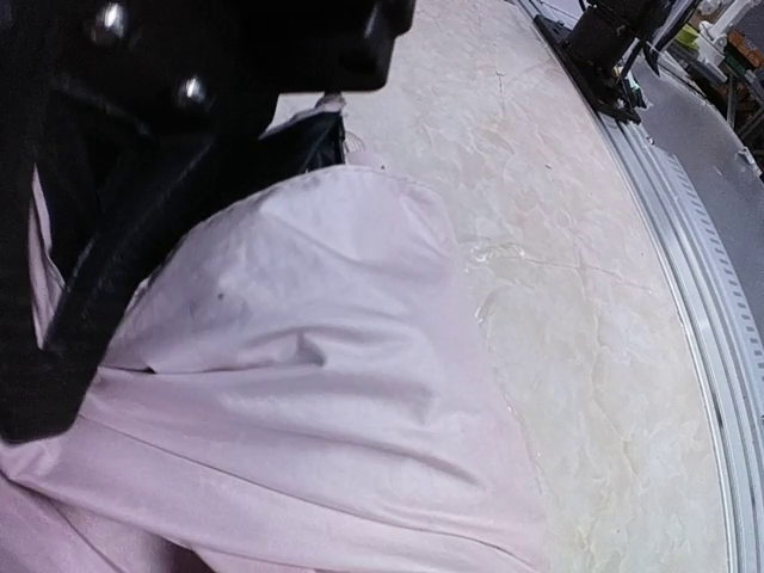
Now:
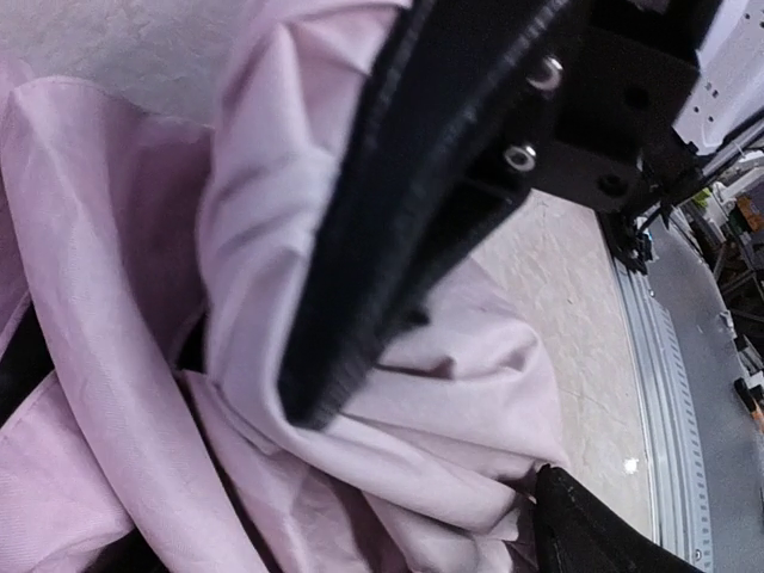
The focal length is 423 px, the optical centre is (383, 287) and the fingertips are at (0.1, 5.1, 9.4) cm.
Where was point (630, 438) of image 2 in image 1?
[656, 303]
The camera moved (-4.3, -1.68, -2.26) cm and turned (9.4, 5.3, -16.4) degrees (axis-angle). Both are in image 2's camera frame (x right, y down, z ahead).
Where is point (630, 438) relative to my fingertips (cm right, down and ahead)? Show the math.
Same point in image 1: (656, 303)
Lens distortion: too large to triangulate
Estimated depth ≈ 25.4 cm
Right of the camera ≈ 17.8 cm
Down from the camera ≈ 10.9 cm
From the fingertips = (right, down, depth) - fingertips = (17.8, 10.9, 25.4) - (0.1, 5.1, 9.4) = (17.7, 5.8, 16.0) cm
If I closed now, would that point be between the fingertips? no
